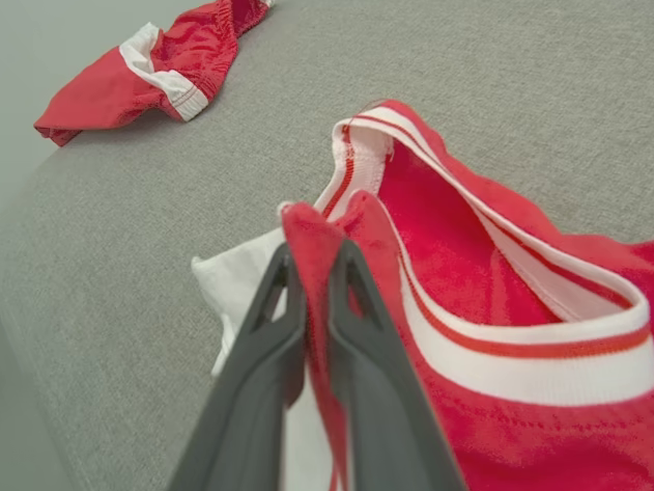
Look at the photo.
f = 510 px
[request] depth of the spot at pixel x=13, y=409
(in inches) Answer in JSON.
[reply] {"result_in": 29.0}
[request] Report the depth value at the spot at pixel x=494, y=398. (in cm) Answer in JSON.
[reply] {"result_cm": 13.2}
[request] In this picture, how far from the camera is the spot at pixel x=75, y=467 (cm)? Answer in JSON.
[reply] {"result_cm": 25.8}
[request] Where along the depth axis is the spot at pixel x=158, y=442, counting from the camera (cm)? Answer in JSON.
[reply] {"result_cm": 23.0}
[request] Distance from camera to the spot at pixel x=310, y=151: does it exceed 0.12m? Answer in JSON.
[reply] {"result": true}
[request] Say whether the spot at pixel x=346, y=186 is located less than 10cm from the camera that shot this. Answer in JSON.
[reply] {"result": false}
